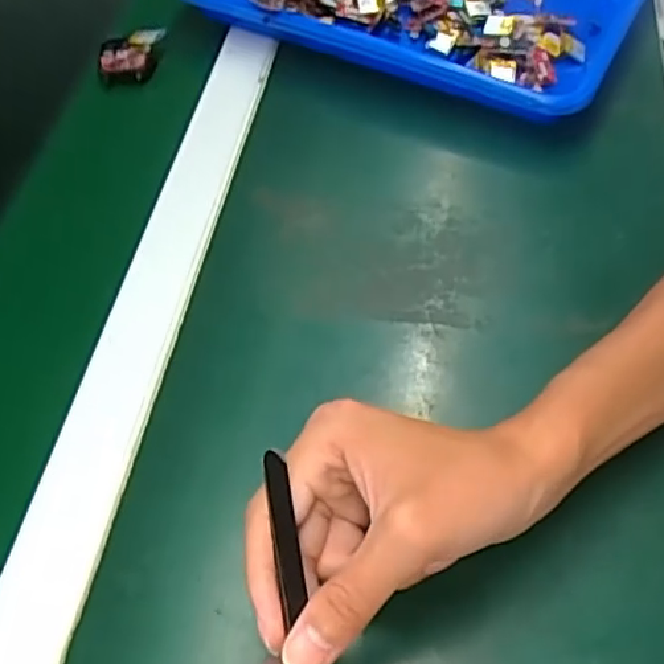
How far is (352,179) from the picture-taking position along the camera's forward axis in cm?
50.0

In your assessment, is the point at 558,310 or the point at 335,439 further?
the point at 558,310

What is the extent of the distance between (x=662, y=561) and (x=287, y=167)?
332 millimetres

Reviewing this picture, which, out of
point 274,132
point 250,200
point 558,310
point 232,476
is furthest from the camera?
point 274,132

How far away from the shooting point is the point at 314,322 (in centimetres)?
42.9

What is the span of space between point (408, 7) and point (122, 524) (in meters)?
0.440

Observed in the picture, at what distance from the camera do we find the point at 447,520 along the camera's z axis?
0.262 metres

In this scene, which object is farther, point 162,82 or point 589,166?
point 162,82

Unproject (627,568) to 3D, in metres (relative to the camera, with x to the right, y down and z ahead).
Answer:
(0.139, 0.111, 0.327)

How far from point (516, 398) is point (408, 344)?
0.222 ft

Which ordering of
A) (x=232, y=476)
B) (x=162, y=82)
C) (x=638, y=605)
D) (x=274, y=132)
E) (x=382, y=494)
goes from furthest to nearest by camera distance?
(x=162, y=82), (x=274, y=132), (x=232, y=476), (x=638, y=605), (x=382, y=494)

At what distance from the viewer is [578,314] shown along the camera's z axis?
1.375ft

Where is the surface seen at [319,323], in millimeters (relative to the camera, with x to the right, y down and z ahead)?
(-6, -4, 428)

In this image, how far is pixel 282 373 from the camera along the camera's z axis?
0.406m

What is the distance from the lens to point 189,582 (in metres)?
0.333

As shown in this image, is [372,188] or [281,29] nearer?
[372,188]

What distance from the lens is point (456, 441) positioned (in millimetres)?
293

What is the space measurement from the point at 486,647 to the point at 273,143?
0.354m

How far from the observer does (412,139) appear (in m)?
0.539

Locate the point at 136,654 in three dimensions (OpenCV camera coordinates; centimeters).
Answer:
(-8.2, 13.7, 31.2)

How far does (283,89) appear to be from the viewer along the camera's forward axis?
1.851 ft

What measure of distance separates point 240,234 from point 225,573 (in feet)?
0.699

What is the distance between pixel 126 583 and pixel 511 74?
42.1cm
